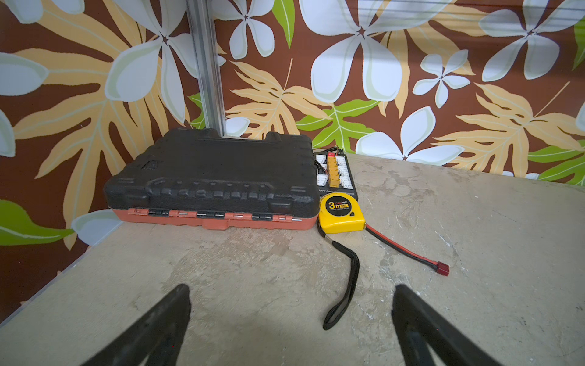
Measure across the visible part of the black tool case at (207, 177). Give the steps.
Real size ≈ 25.5 cm
Edges: (118, 173), (317, 184)
Size in pixels = √((317 - 118)² + (184 - 173)²) = 199 px
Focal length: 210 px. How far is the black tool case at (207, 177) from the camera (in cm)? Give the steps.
Depth = focal length · real size / size in pixels = 210 · 25.5 / 199 = 26.9 cm
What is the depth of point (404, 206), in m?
0.331
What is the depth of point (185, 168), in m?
0.278
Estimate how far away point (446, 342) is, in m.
0.064
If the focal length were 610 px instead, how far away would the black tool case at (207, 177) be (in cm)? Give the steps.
Depth = focal length · real size / size in pixels = 610 · 25.5 / 199 = 78.2 cm
